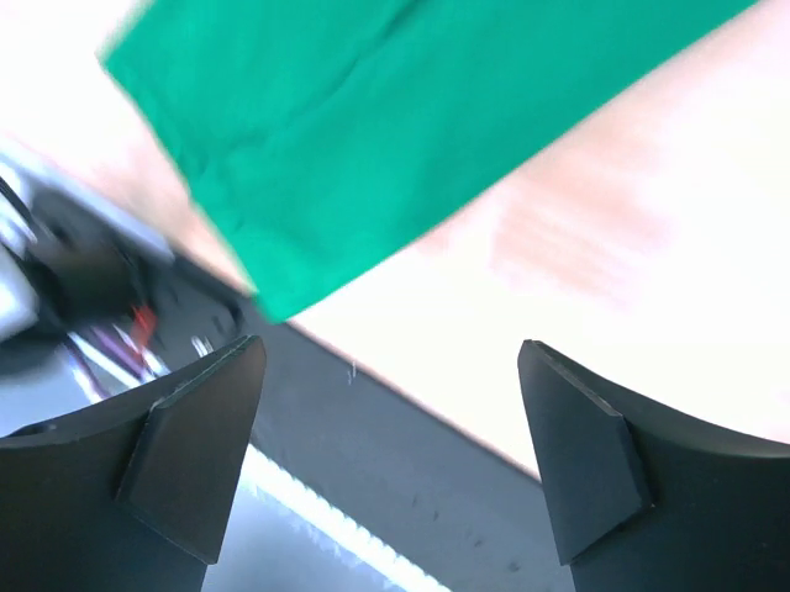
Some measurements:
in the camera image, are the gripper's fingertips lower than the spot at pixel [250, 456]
no
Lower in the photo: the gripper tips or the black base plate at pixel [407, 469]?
the black base plate at pixel [407, 469]
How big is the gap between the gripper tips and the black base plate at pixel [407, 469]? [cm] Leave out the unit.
18.2
